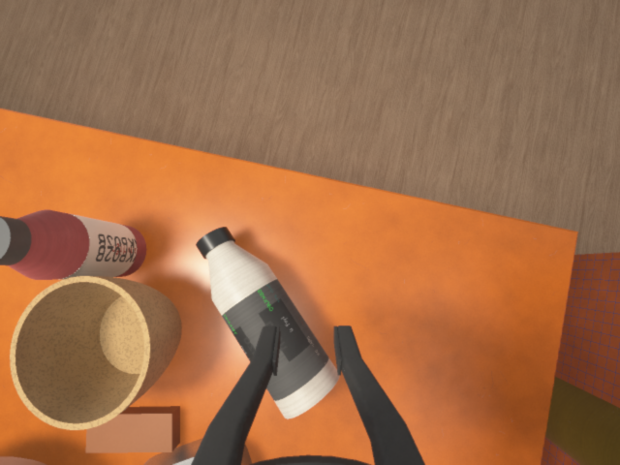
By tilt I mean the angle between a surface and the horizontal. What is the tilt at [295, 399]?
11°

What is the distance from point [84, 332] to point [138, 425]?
92 millimetres

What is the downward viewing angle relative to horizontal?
82°

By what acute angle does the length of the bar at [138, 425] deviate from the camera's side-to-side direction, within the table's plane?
3°

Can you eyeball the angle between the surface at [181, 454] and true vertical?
0°

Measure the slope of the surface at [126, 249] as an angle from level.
90°

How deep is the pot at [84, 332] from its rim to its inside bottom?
66 millimetres

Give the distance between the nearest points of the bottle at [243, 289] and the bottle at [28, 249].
62 millimetres

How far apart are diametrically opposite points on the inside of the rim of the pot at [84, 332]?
95 millimetres

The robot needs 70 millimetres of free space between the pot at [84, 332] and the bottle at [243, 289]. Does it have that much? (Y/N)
N

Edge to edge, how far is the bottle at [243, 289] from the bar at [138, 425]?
87 millimetres

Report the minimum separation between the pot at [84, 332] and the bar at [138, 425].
23 millimetres

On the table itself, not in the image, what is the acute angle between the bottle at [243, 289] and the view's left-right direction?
56°

